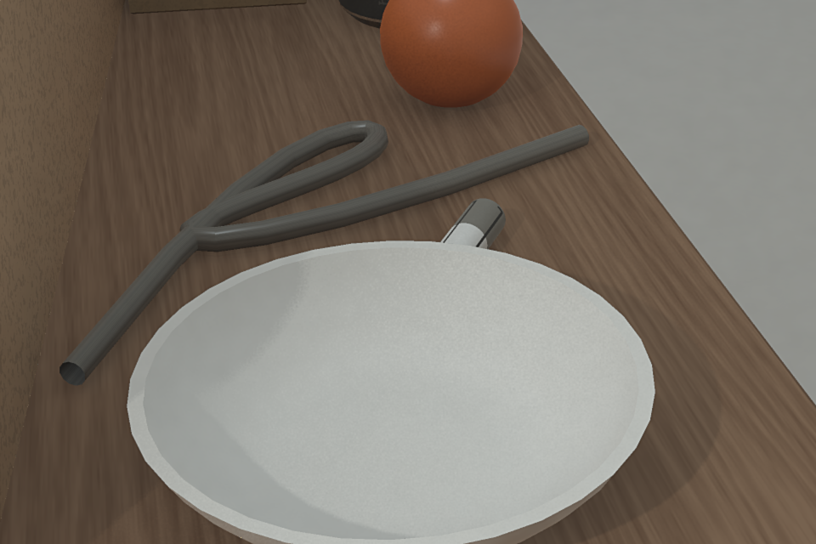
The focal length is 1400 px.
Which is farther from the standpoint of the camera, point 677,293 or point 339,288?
point 677,293

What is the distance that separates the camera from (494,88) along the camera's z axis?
416mm

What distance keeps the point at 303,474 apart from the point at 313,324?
0.043 m

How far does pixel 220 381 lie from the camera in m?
0.291

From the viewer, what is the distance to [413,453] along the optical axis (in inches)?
11.03

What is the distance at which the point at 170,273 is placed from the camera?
34.3 cm

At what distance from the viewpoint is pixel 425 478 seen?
10.76 inches

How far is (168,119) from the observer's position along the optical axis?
427 millimetres

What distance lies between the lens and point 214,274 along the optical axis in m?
0.349

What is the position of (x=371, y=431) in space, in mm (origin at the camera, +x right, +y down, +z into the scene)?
(-8, 33, 287)

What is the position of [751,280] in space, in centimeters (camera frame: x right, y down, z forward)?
(40.7, 1.1, 165.9)

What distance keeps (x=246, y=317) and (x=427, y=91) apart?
0.439 feet

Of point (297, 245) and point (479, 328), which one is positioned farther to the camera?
point (297, 245)

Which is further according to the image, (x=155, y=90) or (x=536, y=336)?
(x=155, y=90)

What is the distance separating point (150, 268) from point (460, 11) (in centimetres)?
12.3

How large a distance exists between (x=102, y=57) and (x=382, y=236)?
0.457 ft

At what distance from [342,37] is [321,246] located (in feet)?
0.461

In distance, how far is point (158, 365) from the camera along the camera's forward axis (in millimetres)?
278

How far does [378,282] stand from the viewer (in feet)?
1.023

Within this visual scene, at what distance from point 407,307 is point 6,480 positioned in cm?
9.2

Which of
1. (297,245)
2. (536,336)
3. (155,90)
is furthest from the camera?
(155,90)

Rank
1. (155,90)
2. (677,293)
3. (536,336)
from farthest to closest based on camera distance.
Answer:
1. (155,90)
2. (677,293)
3. (536,336)

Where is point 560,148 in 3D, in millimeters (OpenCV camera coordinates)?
(43, -35, 395)
